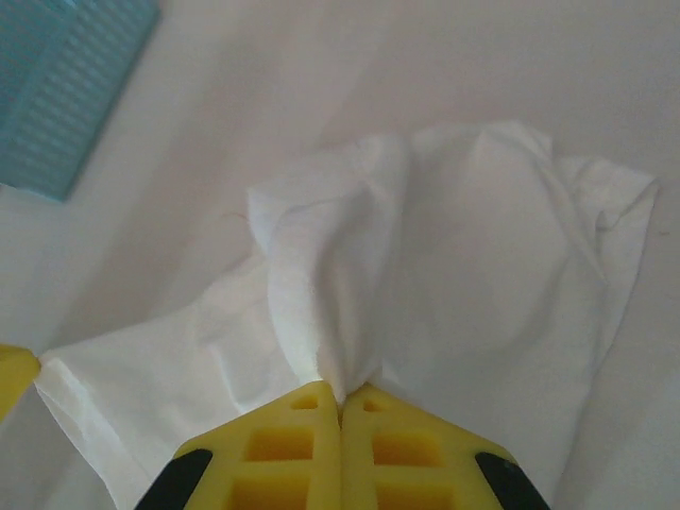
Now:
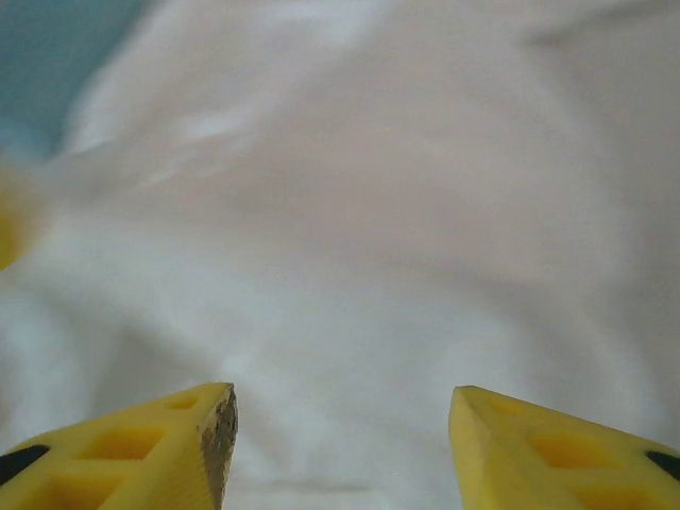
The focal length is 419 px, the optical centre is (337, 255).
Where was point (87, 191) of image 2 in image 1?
[112, 246]
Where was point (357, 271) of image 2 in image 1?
hidden
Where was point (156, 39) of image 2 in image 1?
[181, 57]
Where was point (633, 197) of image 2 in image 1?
out of view
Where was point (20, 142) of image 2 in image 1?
[35, 183]
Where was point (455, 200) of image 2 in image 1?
[566, 354]
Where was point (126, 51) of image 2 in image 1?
[146, 67]
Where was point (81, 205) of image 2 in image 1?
[106, 262]
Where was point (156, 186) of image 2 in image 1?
[193, 256]
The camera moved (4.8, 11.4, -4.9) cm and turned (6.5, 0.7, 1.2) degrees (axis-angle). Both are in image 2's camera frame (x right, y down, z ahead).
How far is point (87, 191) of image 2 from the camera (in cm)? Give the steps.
Match in image 1: (112, 246)
Lens distortion: small
Without the rotation = (112, 246) rotated by (-6.5, -0.7, -1.2) degrees = (105, 299)
Disparity in y = 299 - 191 = 108 px
Pixels from centre = 299 - 255 = 44 px
Depth = (focal length * move down - pixels from centre * move ahead) / disparity = (419 * 11.4 - 44 * (-4.9)) / 108 = (4776.6 - (-215.6)) / 108 = 4992.2 / 108 = 46.2 cm
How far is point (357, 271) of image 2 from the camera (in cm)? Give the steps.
Match in image 1: hidden, so can't triangulate
Depth by eye ~ 27.8 cm
